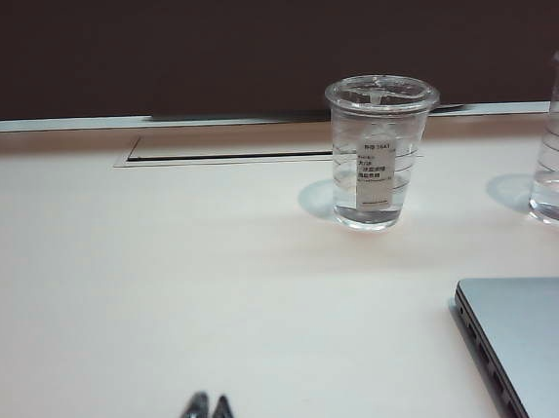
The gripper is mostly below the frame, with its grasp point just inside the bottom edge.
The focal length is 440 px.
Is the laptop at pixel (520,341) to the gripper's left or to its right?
right
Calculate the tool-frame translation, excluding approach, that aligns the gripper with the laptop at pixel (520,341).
0.172 m right / 0.112 m down
